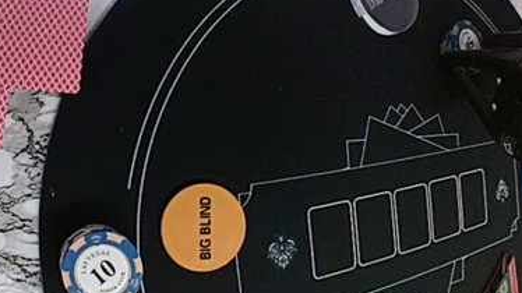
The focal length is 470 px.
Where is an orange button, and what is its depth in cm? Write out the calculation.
Pixel: (203, 221)
Edges: (204, 183), (204, 271)
Size in the image = 271 - 183 = 88 px
True size ≈ 4.9 cm
Depth = focal length · true size / size in the image = 470 · 4.9 / 88 = 26.2 cm
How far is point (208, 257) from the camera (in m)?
0.251
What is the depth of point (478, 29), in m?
0.370
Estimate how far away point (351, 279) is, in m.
0.288
